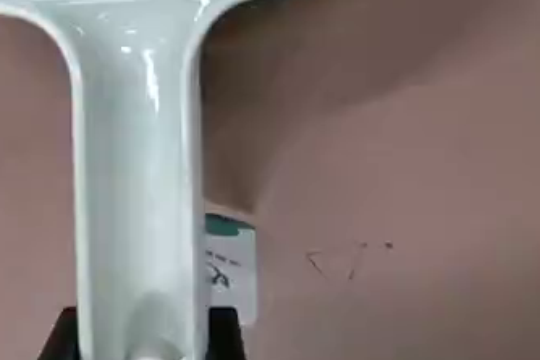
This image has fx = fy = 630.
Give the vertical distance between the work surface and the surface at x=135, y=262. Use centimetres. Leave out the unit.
8.6
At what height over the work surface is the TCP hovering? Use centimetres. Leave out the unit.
7.5
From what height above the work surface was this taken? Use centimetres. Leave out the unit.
21.6
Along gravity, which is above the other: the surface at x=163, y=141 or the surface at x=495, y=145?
surface at x=163, y=141
